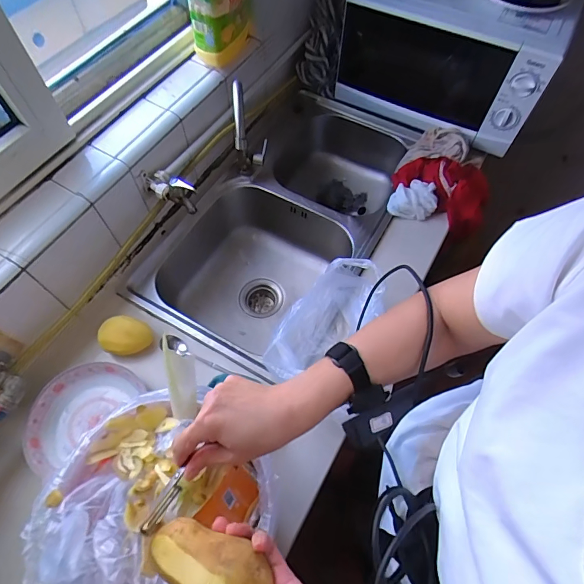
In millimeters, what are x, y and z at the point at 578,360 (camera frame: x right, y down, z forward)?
(169, 40, 236)

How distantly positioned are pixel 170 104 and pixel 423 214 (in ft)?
1.88

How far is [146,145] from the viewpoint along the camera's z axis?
0.75m

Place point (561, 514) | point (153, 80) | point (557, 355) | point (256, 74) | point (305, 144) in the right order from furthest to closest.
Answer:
1. point (305, 144)
2. point (256, 74)
3. point (153, 80)
4. point (557, 355)
5. point (561, 514)

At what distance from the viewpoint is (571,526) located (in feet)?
0.69

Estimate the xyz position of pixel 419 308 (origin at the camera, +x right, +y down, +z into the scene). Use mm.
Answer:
(135, 18, 424)

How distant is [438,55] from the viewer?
953 millimetres

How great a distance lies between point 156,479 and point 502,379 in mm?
368

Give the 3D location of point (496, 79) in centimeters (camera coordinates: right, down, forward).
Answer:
(54.8, -56.8, 106.8)

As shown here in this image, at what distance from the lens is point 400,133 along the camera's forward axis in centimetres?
100.7

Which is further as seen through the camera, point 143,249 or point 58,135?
point 143,249

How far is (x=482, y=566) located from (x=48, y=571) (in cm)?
37.8

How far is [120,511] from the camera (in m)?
0.43

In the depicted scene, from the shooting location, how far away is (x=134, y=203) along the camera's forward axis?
2.552ft

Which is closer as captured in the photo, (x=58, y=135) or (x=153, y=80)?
(x=58, y=135)

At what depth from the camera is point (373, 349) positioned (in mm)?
422

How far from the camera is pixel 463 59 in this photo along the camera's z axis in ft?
3.12

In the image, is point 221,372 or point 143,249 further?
point 143,249

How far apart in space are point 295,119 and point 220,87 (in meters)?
0.31

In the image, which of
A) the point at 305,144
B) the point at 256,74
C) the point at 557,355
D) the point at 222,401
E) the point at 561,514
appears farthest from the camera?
the point at 305,144

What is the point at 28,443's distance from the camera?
64.3 centimetres

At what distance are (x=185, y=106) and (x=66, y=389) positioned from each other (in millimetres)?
570

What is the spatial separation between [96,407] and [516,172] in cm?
124.7
